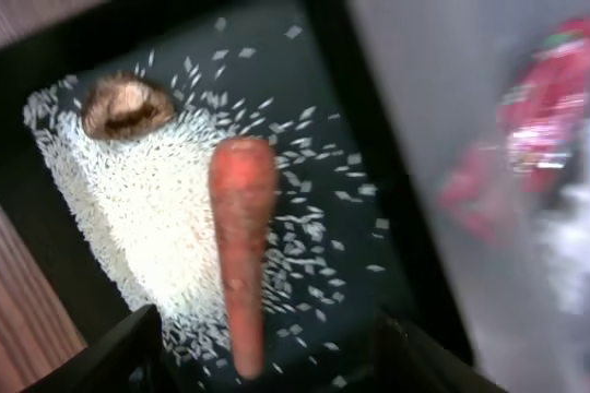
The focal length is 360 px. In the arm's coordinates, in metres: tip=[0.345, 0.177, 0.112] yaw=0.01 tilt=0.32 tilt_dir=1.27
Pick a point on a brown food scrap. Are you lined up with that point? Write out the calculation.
Brown food scrap: pixel (129, 108)
Spot straight below the gripper: (249, 236)
Gap right in the image ≈ -0.057 m
Gap up in the image ≈ 0.064 m
Image right, in the arm's axes = (cos(yaw), sin(yaw)) = (cos(0.01), sin(0.01)) = (1.000, 0.010)
Image up, in the arm's axes = (-sin(yaw), cos(yaw)) = (-0.010, 1.000)
Move = gap right × image right + gap up × image up = -0.057 × (1.000, 0.010) + 0.064 × (-0.010, 1.000) = (-0.058, 0.063) m
New position = tip + move = (0.345, 0.177) + (-0.058, 0.063) = (0.287, 0.240) m
Length of the move = √((-0.058)² + 0.063²) = 0.086 m
Lined up (within 0.02 m)? 0.086 ≥ 0.02, so no
